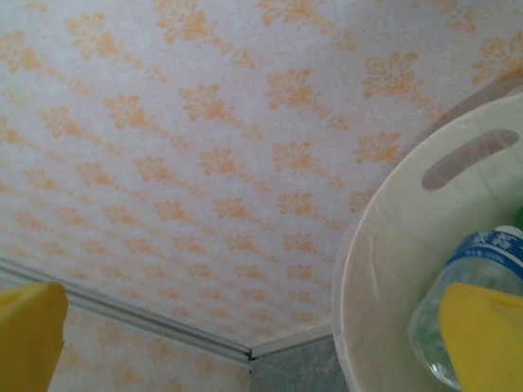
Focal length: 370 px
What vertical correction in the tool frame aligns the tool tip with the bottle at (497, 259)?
Down by 10.8 cm
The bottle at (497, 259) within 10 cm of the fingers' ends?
No
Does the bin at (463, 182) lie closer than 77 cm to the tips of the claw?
Yes
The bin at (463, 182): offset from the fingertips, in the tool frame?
Right by 19.9 cm / down by 9.9 cm / forward by 23.7 cm
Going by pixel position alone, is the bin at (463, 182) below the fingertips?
No
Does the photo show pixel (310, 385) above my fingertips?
No
